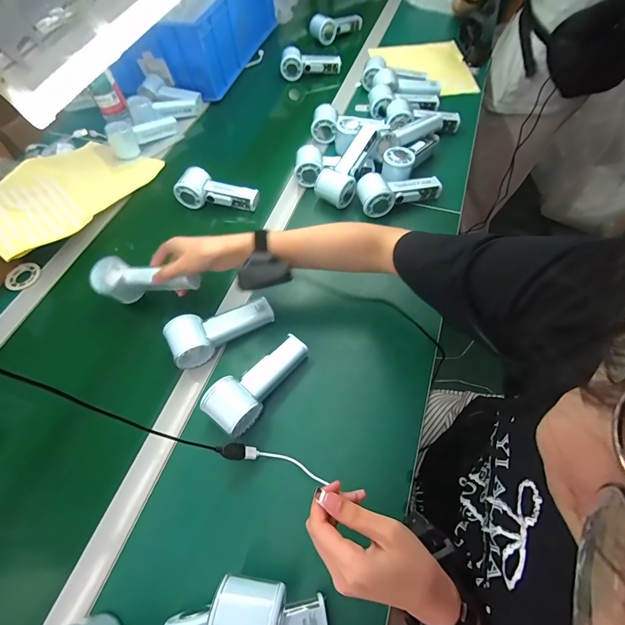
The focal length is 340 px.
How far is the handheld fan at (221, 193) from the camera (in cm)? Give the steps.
Endpoints: (176, 181), (253, 211)
True size ≈ 15.8 cm
Size in pixels = sqrt((253 - 176)^2 + (211 - 181)^2) = 83 px
Distance = focal length * true size / size in pixels = 340 * 15.8 / 83 = 64.7 cm
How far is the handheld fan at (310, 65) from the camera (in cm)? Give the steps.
Endpoints: (280, 60), (339, 73)
True size ≈ 15.3 cm
Size in pixels = sqrt((339 - 280)^2 + (73 - 60)^2) = 60 px
Distance = focal length * true size / size in pixels = 340 * 15.3 / 60 = 86.7 cm
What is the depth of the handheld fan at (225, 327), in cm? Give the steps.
Endpoints: (170, 349), (271, 308)
True size ≈ 15.9 cm
Size in pixels = sqrt((271 - 170)^2 + (349 - 308)^2) = 109 px
Distance = focal length * true size / size in pixels = 340 * 15.9 / 109 = 49.6 cm
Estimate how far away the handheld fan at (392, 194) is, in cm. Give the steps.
Endpoints: (362, 209), (441, 183)
True size ≈ 15.1 cm
Size in pixels = sqrt((441 - 362)^2 + (209 - 183)^2) = 83 px
Distance = focal length * true size / size in pixels = 340 * 15.1 / 83 = 61.9 cm
